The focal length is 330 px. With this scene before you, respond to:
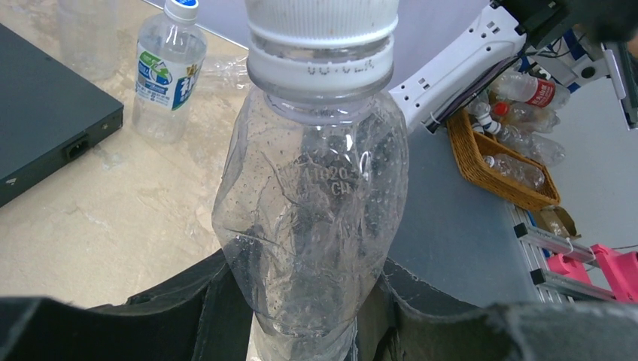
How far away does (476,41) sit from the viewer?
411mm

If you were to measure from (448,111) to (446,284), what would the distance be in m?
0.43

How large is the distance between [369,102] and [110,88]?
505 mm

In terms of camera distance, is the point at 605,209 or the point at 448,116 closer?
the point at 448,116

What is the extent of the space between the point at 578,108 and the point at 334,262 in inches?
131.98

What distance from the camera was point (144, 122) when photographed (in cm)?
41.8

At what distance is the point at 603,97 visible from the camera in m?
2.52

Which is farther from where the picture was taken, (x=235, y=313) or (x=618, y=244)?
(x=618, y=244)

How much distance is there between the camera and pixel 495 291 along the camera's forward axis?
61.3cm

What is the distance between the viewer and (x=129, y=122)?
0.44 meters

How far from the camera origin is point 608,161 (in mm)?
2346

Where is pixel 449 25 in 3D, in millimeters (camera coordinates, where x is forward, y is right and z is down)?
(661, 260, -322)

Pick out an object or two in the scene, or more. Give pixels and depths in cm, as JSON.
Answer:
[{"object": "wicker basket", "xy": [481, 166], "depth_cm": 73.8}, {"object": "black box", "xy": [46, 128], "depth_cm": 34.3}, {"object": "labelled bottle", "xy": [164, 79], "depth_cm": 36.3}]

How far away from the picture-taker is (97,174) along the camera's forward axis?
38.7 centimetres

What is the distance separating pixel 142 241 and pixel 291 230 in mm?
355

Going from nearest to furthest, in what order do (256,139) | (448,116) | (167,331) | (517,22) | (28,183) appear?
(167,331)
(256,139)
(28,183)
(517,22)
(448,116)

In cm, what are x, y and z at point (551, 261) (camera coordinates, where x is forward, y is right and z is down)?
(77.0, 54.8, 19.0)

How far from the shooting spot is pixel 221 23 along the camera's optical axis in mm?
670
